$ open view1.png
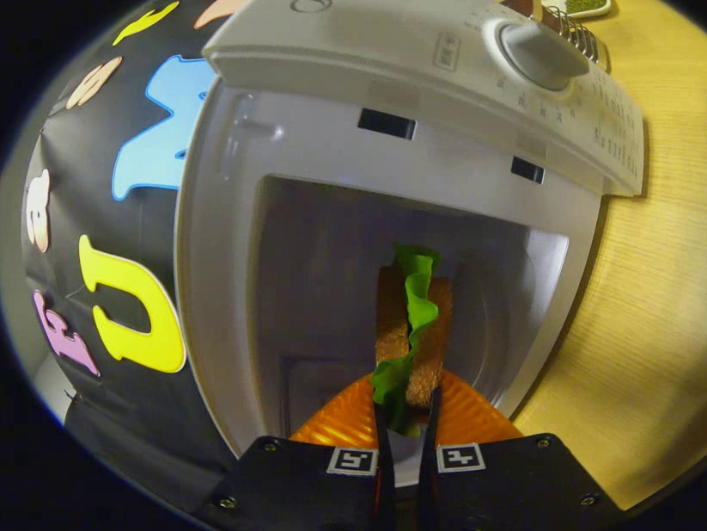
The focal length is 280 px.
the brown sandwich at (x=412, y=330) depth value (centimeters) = 11.1
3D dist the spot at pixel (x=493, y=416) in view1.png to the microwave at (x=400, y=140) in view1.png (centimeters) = 12.8
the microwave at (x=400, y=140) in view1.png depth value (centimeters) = 9.5
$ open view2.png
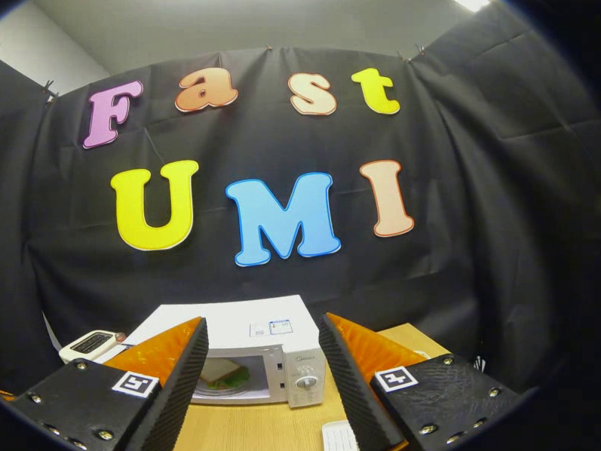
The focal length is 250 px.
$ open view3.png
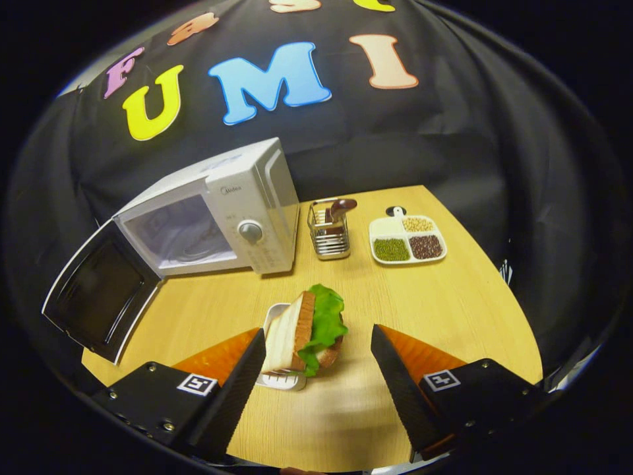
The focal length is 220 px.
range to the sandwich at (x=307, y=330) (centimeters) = 18.8
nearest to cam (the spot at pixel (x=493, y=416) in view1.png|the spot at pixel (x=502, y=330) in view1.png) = spot at pixel (x=493, y=416) in view1.png
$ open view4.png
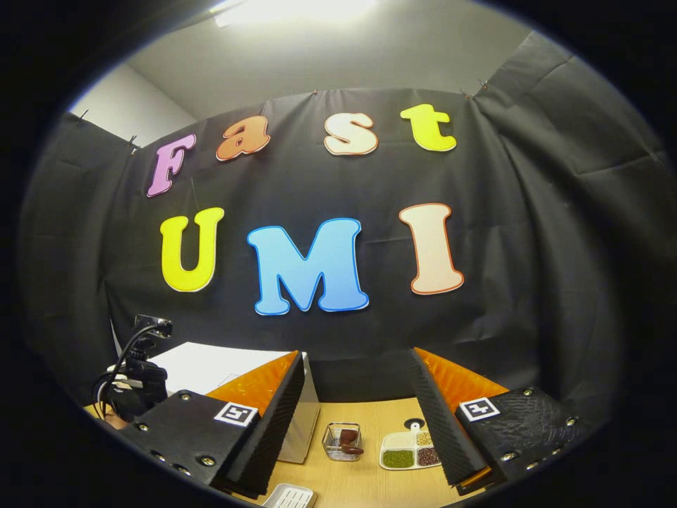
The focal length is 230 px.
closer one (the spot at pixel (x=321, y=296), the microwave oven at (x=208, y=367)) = microwave oven at (x=208, y=367)
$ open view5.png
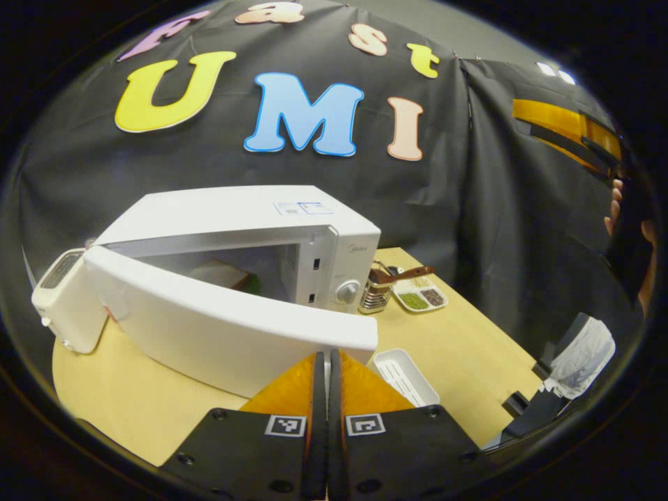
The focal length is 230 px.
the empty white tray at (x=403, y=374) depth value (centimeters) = 35.6
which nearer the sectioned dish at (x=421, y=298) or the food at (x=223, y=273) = food
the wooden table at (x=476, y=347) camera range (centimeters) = 44.1
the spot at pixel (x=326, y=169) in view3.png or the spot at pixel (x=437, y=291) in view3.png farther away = spot at pixel (x=326, y=169) in view3.png
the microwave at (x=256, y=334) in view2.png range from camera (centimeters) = 44.3
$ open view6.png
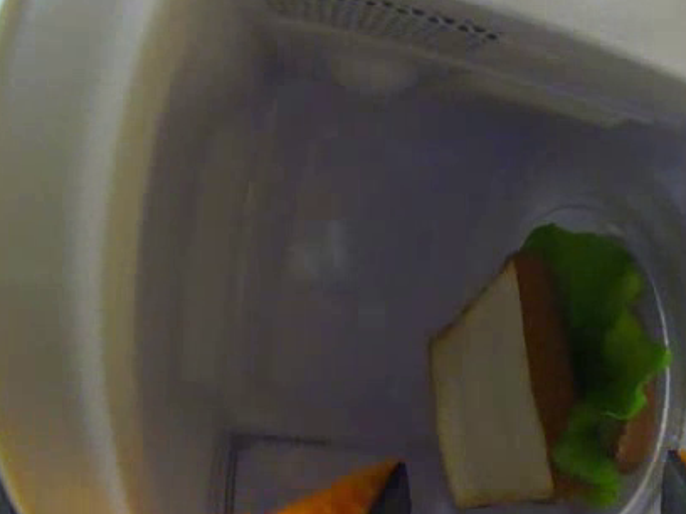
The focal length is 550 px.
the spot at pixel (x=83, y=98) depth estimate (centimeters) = 8.3
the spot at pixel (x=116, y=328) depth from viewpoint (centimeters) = 11.5
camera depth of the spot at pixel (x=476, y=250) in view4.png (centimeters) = 60.7
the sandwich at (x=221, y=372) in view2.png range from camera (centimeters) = 47.6
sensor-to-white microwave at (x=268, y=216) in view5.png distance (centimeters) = 32.2
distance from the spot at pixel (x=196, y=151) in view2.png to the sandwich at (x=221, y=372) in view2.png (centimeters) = 74.6
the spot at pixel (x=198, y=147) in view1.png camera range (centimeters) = 7.9
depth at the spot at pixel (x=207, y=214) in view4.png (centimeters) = 67.0
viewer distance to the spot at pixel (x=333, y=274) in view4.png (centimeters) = 64.7
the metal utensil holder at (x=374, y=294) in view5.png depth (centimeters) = 49.8
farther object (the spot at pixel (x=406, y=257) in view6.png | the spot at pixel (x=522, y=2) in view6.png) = spot at pixel (x=406, y=257) in view6.png
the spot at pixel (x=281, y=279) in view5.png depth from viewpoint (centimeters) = 47.1
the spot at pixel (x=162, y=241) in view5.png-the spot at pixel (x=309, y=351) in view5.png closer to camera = spot at pixel (x=309, y=351) in view5.png
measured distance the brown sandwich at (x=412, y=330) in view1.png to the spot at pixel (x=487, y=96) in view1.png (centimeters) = 10.8
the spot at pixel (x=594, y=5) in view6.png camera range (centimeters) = 8.3
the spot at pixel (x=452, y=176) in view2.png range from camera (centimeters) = 83.5
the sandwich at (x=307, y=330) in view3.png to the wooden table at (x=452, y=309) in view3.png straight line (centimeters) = 23.3
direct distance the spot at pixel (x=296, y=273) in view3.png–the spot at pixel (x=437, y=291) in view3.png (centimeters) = 27.3
